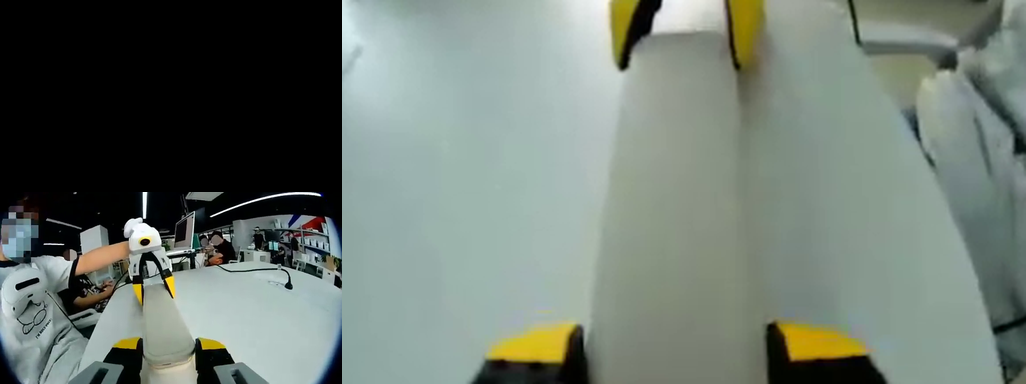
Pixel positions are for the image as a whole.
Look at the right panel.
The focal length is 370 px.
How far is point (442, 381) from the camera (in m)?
0.12
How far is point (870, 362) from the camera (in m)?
0.08
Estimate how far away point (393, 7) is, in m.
0.41
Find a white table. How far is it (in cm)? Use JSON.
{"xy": [404, 205], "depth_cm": 18.6}
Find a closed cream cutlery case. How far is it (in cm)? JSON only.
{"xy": [677, 258], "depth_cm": 12.2}
